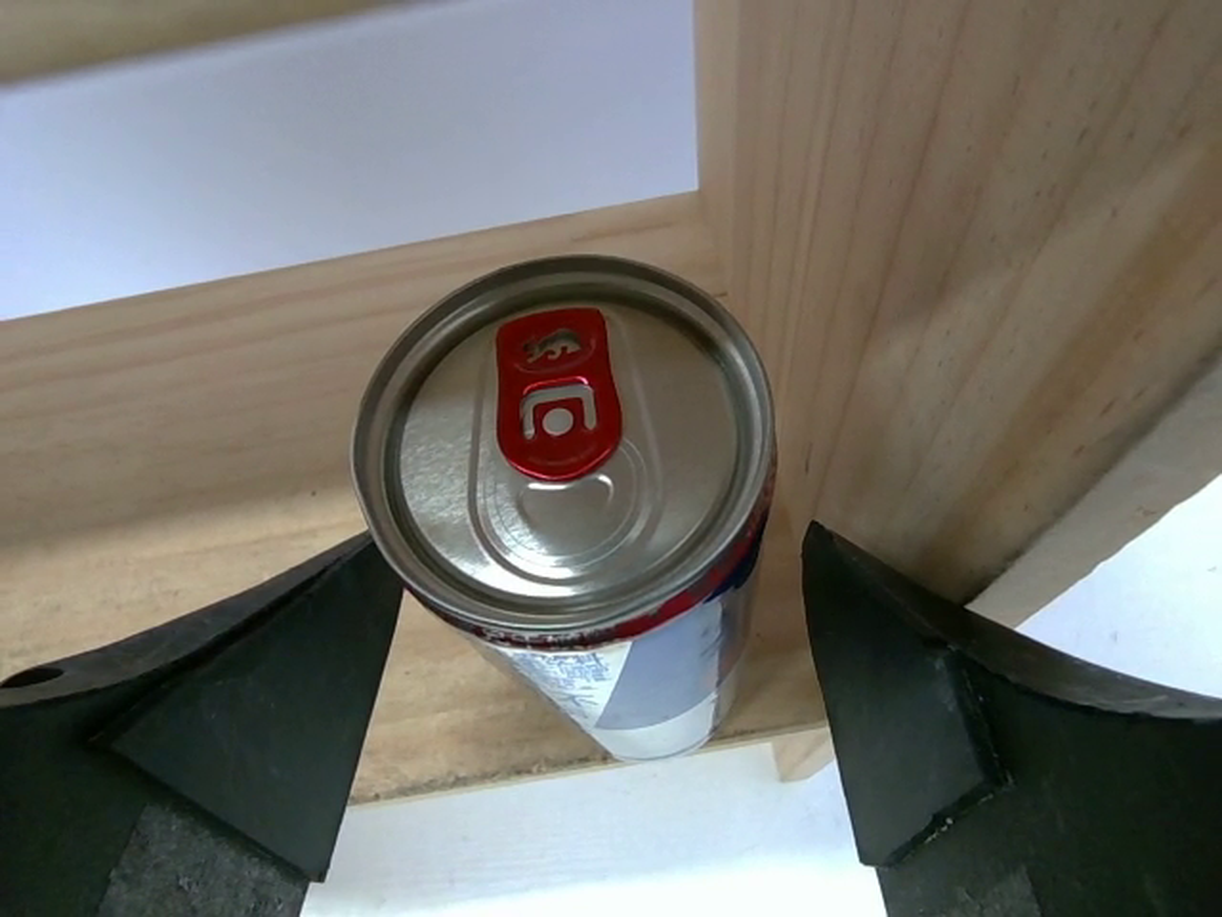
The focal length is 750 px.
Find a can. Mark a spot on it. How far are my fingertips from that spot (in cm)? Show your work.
Where the fingertips would meet: pixel (599, 547), depth ≈ 14.9 cm
Can: pixel (566, 440), depth ≈ 9.0 cm
Ahead = object depth - fingertip depth = 9.0 - 14.9 = -5.9 cm
Right of the fingertips ≈ -0.2 cm
Down from the fingertips ≈ -2.0 cm
Straight-line distance = √(ahead² + right² + down²) = √((-5.9)² + (-0.2)² + (-2.0)²) = 6.2 cm
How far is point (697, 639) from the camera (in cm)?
10.0
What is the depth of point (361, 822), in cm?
39.5
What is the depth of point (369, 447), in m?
0.095
